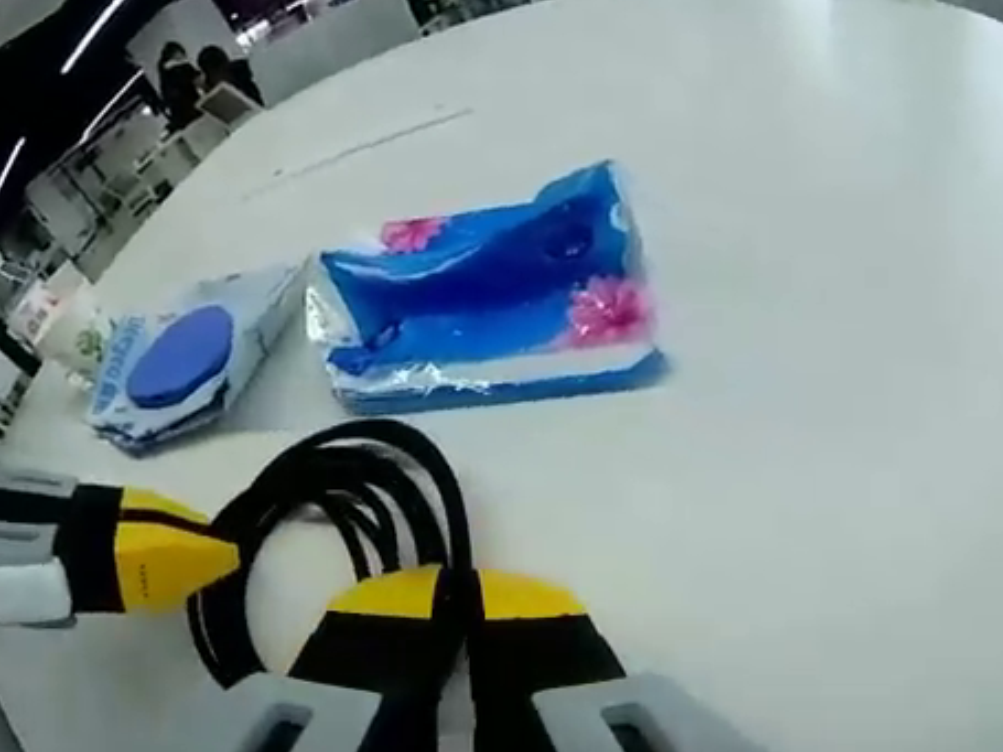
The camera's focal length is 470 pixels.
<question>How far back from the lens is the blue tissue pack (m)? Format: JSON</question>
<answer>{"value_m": 0.178}</answer>
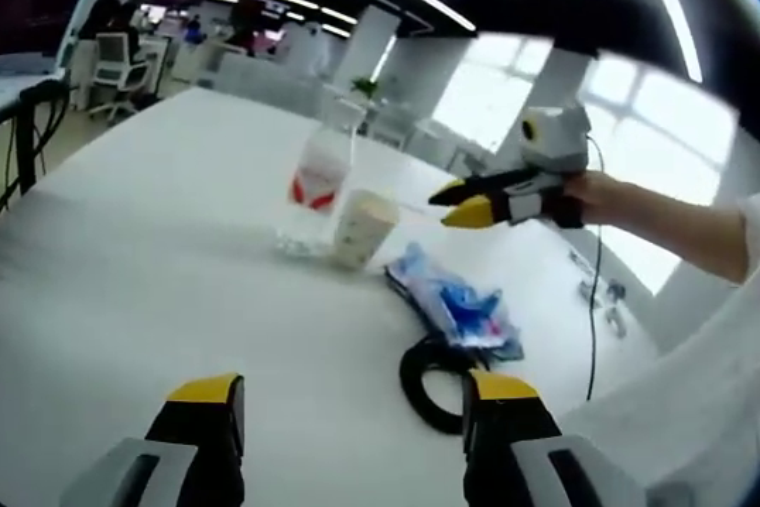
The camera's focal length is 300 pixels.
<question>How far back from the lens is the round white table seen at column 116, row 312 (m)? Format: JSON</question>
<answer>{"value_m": 0.185}</answer>
